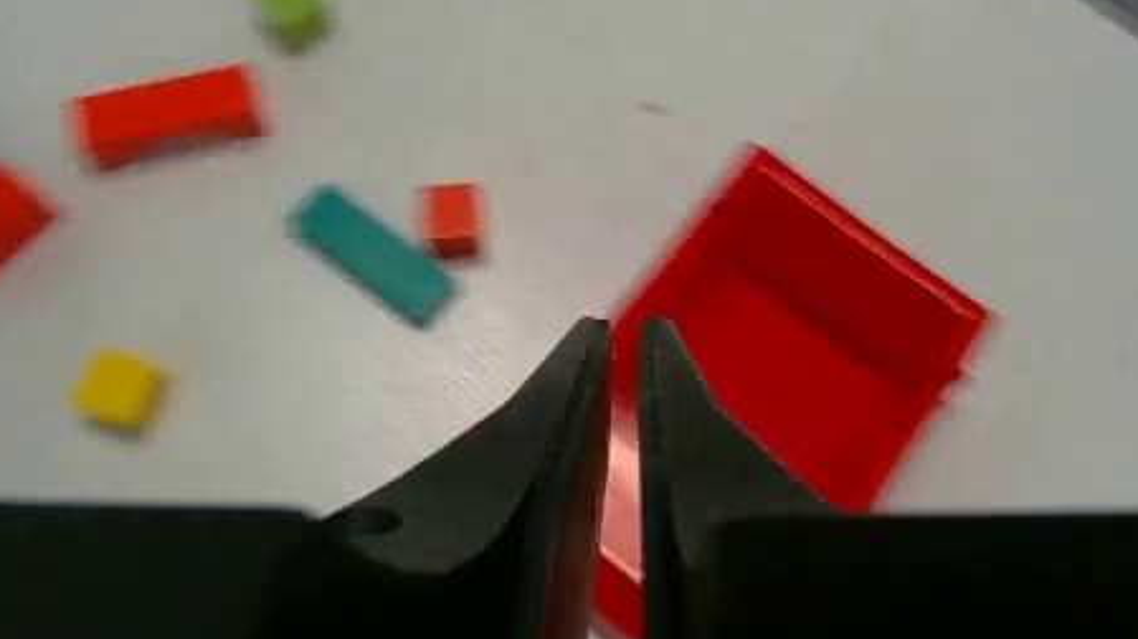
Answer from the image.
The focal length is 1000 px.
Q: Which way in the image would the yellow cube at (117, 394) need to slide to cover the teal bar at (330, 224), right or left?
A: right
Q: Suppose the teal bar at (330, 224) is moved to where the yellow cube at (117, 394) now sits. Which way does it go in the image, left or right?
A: left
